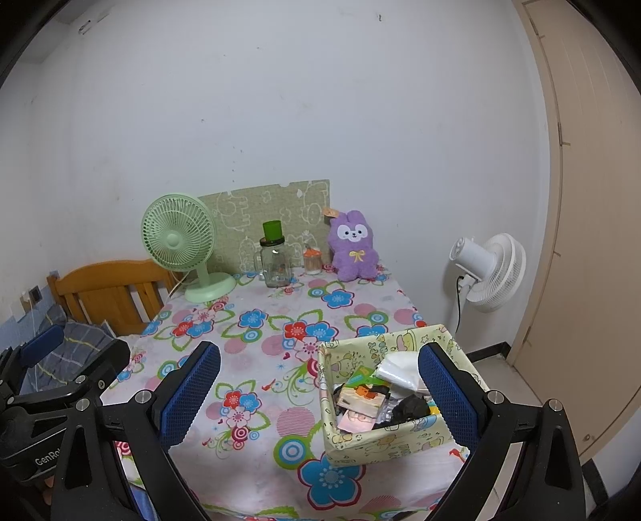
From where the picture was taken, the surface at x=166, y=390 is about 0.069 metres away.
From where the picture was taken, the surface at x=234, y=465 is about 0.253 metres away.
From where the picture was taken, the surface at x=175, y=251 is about 0.564 metres away.
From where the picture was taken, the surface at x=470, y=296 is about 0.761 metres away.
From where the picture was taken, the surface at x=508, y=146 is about 0.691 metres away.
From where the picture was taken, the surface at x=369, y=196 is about 0.776 metres away.
